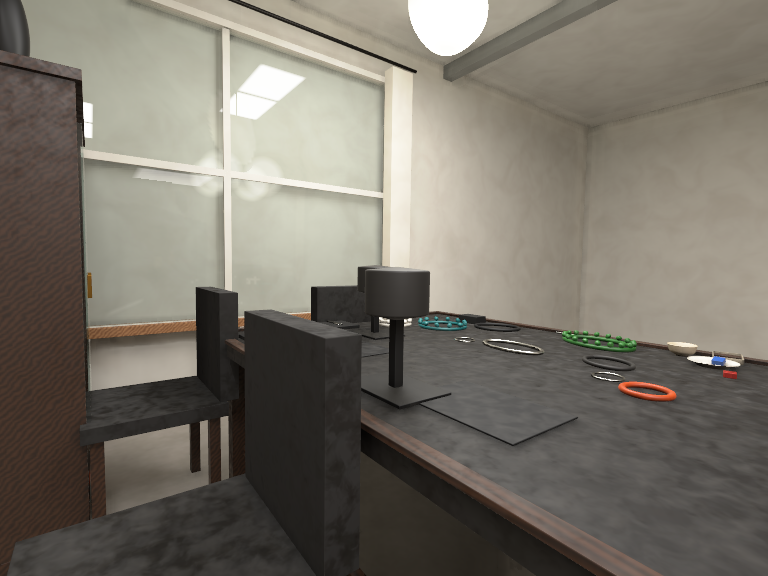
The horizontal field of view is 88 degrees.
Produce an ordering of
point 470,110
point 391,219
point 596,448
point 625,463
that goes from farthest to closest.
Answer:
point 470,110
point 391,219
point 596,448
point 625,463

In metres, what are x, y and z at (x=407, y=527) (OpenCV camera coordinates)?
(0.100, 1.017, 1.684)

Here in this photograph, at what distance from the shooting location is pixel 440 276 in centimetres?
428.3

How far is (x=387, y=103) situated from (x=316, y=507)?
348.5cm

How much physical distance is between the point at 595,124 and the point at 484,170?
2.461 metres

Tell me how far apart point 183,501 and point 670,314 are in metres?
5.910

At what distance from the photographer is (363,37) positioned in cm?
354.1

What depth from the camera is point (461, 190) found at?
4398 mm

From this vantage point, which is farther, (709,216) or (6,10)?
(709,216)

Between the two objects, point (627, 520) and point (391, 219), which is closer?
point (627, 520)

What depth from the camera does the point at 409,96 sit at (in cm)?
361.0

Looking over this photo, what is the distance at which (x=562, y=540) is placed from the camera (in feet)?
1.631

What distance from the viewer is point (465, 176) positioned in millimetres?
4423

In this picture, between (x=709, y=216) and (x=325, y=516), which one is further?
(x=709, y=216)

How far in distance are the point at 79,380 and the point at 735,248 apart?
6.138m

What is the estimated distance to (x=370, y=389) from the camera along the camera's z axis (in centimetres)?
108.0

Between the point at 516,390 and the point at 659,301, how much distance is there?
5.239 metres

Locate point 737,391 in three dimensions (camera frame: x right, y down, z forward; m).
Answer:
(1.032, 0.302, 1.157)

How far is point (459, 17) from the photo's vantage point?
5.637ft

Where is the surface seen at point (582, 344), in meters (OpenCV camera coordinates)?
(0.876, 0.249, 1.750)

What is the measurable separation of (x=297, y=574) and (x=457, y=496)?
395mm

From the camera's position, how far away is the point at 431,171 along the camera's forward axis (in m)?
4.117

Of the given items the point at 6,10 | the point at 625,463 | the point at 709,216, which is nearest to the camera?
the point at 625,463
